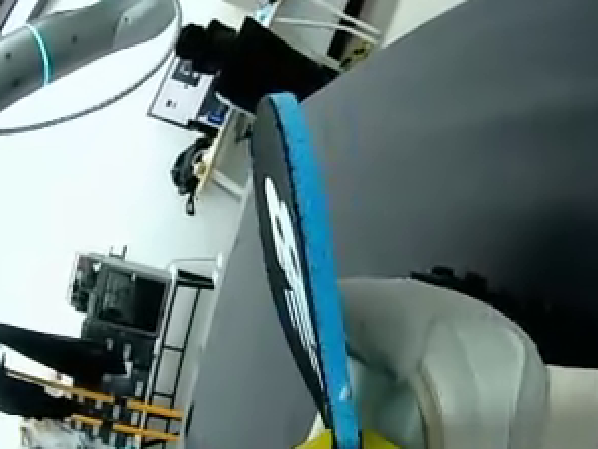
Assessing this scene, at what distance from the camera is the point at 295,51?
2124 millimetres

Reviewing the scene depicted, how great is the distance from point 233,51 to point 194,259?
1.612 m

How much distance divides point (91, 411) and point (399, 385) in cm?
283.2

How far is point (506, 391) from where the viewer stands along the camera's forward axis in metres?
0.108

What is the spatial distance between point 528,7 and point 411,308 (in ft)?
0.833

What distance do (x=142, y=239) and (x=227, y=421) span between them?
2.549 m

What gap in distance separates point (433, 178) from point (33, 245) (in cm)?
309.0

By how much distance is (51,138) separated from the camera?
2675 mm

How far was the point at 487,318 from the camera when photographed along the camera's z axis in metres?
0.121

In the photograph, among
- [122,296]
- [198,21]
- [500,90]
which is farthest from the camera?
[198,21]

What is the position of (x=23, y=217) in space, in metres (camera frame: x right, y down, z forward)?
(-1.992, -0.104, 2.614)

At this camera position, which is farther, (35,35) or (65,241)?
(65,241)

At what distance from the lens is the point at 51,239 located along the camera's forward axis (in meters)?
2.685

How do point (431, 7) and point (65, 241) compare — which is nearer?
point (431, 7)

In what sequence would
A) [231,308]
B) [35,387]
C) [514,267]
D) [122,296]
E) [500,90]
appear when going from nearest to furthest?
[514,267] → [500,90] → [231,308] → [35,387] → [122,296]

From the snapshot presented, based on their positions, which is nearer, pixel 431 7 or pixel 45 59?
pixel 45 59

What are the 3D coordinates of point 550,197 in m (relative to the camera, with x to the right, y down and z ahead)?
(0.125, -0.016, 0.187)

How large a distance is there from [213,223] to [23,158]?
154.4 cm

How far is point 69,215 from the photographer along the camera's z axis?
2.728 meters

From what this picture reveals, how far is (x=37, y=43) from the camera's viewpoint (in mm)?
449

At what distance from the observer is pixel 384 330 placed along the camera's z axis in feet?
0.384

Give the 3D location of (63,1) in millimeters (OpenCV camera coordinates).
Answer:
(-1849, -1748, 2604)

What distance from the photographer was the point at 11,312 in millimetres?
2561
